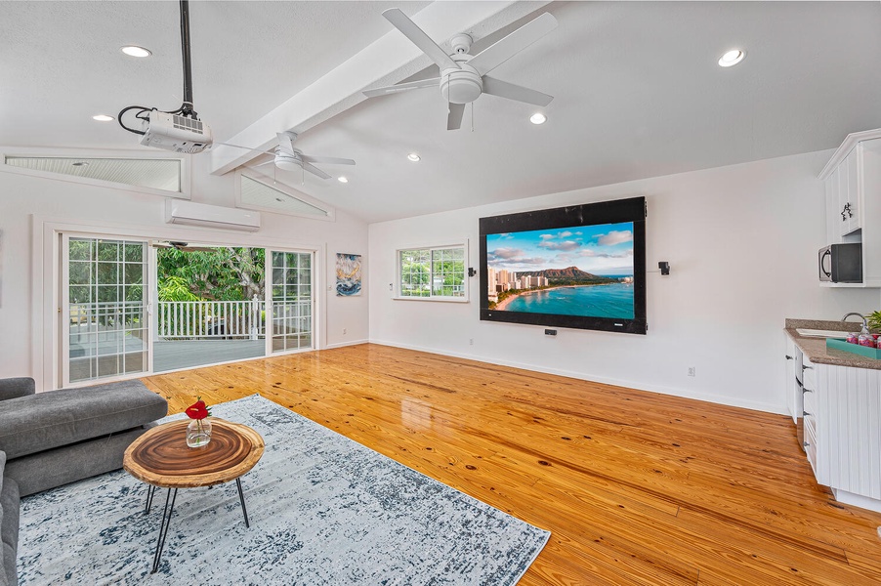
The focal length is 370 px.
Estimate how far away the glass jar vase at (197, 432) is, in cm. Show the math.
Edges: (198, 419), (198, 447)
True span ≈ 15.6 cm
Apparent span = 447 − 419 = 28 px
Distance from the camera = focal length × true span / apparent span = 370 × 15.6 / 28 = 206.1 cm
